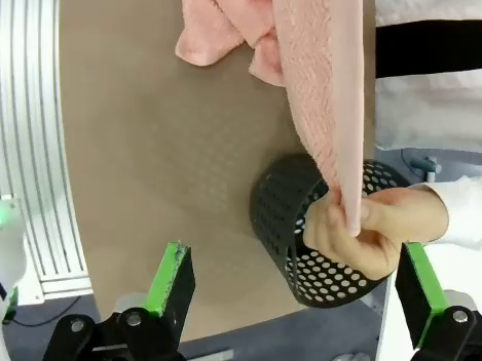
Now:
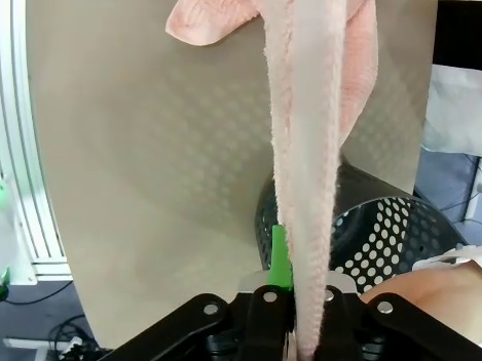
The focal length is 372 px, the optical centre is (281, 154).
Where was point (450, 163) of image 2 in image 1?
hidden
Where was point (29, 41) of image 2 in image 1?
[58, 63]
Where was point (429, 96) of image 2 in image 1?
[376, 105]
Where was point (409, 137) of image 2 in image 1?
[366, 137]
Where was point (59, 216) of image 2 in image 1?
[79, 219]
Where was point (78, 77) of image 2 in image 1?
[102, 94]
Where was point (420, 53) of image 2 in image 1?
[368, 68]
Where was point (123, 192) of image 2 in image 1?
[138, 193]
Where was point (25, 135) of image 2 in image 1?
[36, 156]
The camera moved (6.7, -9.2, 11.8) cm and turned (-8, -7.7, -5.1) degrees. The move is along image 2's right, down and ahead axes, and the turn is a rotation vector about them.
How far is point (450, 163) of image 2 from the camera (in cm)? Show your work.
Match in image 1: hidden, so can't triangulate
Depth ≈ 179.5 cm
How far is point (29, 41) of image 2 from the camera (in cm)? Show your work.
Match in image 1: (58, 63)
Lens distortion: too large to triangulate
Depth ≈ 39.0 cm
